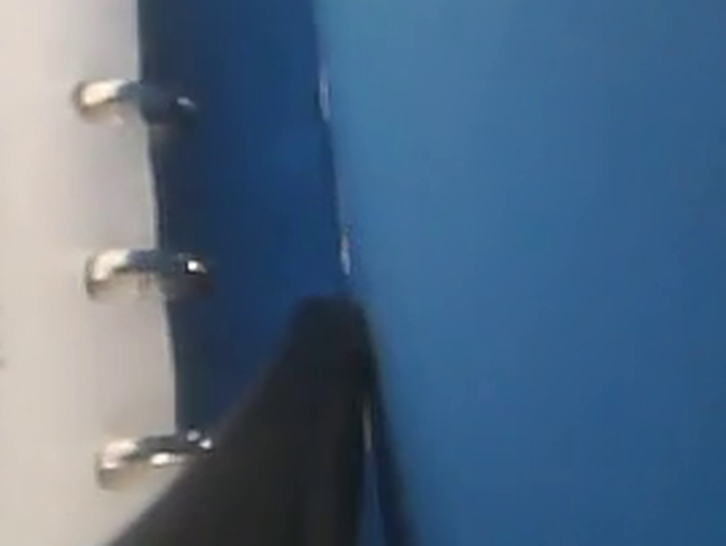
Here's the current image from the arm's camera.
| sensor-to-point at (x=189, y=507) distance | 3.3 in |
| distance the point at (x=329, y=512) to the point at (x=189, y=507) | 0.3 in |
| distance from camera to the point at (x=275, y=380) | 3.9 in |
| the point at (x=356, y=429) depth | 3.9 in |
